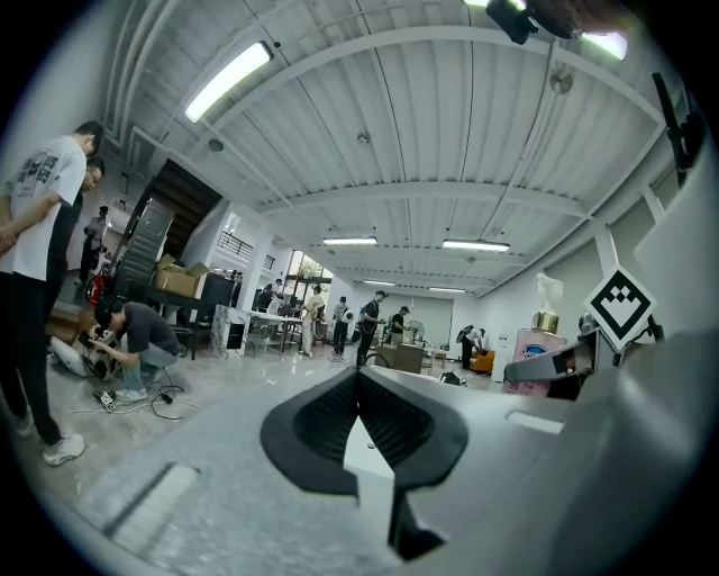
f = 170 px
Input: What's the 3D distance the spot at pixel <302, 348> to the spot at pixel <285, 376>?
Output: 157 cm.
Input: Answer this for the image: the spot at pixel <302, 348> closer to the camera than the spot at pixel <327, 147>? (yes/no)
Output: No.
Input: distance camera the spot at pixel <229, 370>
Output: 183 cm.
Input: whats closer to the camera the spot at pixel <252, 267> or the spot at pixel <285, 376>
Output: The spot at pixel <285, 376>.
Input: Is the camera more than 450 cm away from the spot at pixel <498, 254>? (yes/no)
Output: No.
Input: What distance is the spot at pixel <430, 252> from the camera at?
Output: 368 cm.
